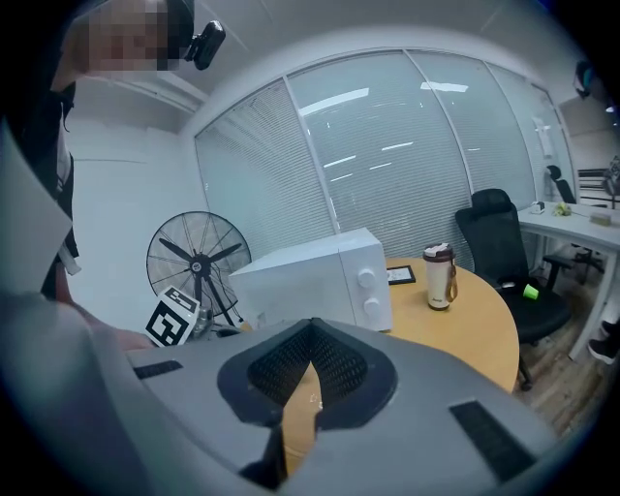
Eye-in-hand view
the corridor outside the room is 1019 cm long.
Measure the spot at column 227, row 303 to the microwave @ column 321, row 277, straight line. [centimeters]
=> approximately 104.6cm
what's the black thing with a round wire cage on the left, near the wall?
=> a fan
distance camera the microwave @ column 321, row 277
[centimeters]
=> approximately 34.5cm
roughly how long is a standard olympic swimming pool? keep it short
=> 50 metres
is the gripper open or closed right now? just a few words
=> closed, tips together
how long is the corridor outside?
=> the corridor is 1019 cm long.
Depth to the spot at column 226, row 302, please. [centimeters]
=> approximately 102.2cm
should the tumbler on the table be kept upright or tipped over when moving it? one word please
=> upright
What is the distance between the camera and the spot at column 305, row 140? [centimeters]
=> approximately 91.4cm
